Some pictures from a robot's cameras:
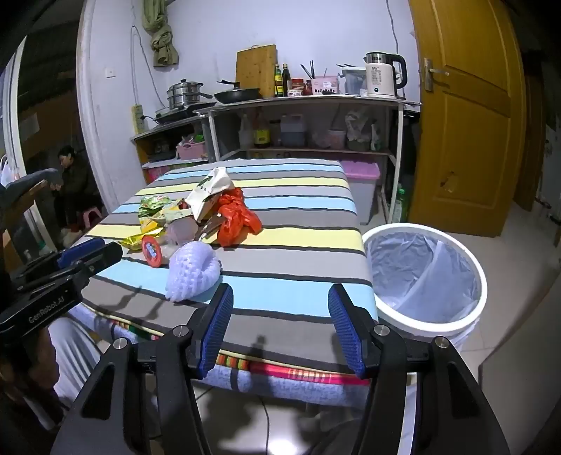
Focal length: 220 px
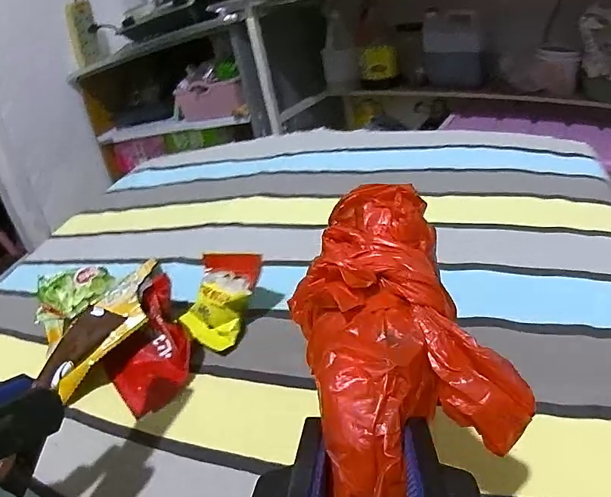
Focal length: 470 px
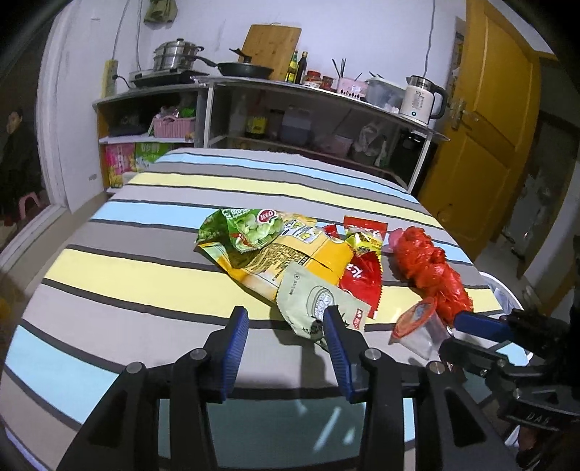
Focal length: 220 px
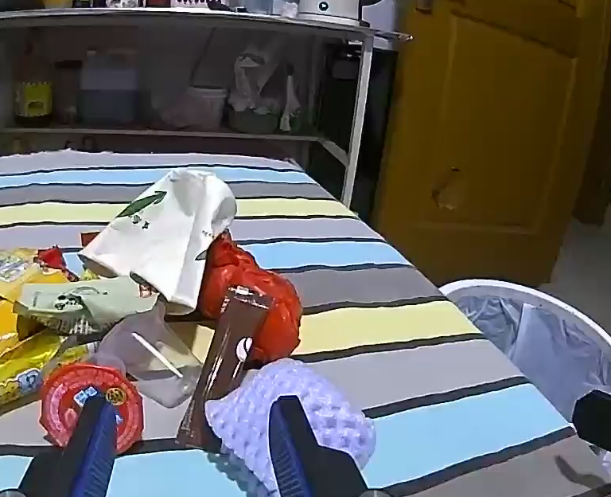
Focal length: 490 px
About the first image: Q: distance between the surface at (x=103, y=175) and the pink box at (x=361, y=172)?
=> approximately 167.2 cm
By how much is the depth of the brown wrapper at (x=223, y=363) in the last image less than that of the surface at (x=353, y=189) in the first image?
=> 84.7 cm
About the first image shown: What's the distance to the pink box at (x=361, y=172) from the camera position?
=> approximately 104.4 cm
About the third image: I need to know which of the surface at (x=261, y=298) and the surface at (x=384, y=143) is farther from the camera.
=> the surface at (x=384, y=143)
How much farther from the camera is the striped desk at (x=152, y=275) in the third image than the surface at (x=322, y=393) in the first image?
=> 2.8 cm
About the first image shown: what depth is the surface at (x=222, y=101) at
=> approximately 110.4 cm
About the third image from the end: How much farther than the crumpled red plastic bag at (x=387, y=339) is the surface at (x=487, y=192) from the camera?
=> approximately 24.1 cm
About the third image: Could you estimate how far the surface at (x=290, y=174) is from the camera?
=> approximately 38.9 cm
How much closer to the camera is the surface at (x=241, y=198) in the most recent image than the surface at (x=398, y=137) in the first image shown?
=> 30.5 cm
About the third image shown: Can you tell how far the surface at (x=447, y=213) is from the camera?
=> approximately 107.9 cm
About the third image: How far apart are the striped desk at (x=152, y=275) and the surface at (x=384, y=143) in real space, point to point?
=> approximately 127.6 cm
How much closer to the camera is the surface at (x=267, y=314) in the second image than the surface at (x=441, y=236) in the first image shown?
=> 4.7 cm
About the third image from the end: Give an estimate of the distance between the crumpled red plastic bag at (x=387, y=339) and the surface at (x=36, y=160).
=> approximately 155.4 cm
